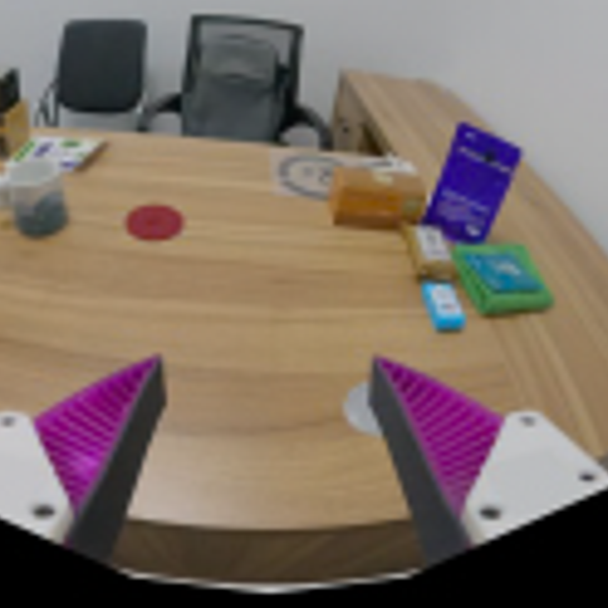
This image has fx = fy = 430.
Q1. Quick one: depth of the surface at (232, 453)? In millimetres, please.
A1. Approx. 400mm

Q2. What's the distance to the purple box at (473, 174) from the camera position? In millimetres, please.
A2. Approx. 661mm

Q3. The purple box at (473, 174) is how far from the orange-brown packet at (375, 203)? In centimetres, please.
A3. Approx. 18cm

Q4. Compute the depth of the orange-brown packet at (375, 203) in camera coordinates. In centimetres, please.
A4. Approx. 67cm

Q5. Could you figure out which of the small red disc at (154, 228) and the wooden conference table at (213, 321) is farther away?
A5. The small red disc

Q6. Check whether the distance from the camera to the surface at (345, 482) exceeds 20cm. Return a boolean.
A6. True

